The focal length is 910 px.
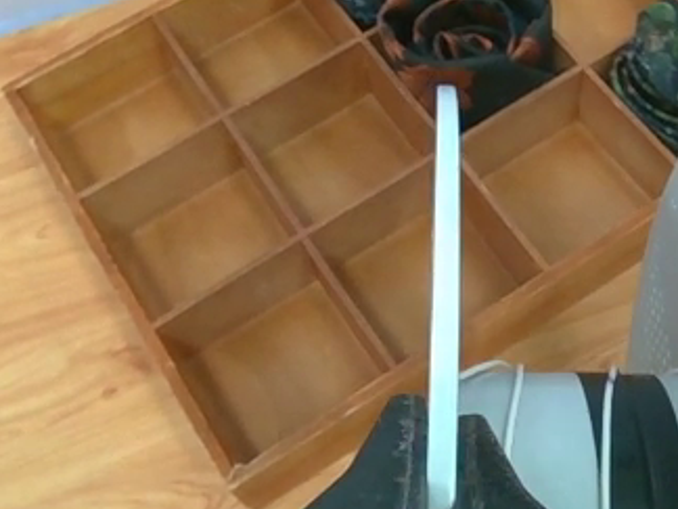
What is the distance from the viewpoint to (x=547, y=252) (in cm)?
46.3

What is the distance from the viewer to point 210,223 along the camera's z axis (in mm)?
503

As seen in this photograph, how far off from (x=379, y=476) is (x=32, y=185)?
470 millimetres

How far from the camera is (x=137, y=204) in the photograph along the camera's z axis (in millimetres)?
494

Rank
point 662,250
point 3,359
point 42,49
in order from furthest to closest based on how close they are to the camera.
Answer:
point 42,49
point 3,359
point 662,250

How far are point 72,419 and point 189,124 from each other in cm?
17.8

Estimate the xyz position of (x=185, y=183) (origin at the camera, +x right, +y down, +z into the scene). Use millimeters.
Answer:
(-80, -37, 501)

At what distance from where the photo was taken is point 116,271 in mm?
446

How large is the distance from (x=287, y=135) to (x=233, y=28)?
85mm

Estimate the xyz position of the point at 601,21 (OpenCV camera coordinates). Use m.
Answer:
(0.154, -0.136, 0.524)

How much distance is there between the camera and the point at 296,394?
0.449 meters

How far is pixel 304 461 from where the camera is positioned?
410 mm

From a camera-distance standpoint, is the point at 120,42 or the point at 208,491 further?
the point at 120,42

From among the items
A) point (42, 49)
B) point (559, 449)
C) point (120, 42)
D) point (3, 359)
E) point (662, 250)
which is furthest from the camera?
point (42, 49)

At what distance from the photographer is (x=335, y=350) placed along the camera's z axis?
1.501 feet

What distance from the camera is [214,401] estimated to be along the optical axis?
454 mm

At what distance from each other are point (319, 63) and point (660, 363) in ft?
1.047

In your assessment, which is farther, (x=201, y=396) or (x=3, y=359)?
(x=3, y=359)

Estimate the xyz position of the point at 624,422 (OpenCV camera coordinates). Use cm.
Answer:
(5.4, 3.1, 16.4)

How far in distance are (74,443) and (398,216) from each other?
19.8 cm

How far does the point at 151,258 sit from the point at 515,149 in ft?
0.668

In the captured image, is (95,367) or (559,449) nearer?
(559,449)

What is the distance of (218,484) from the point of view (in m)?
0.439
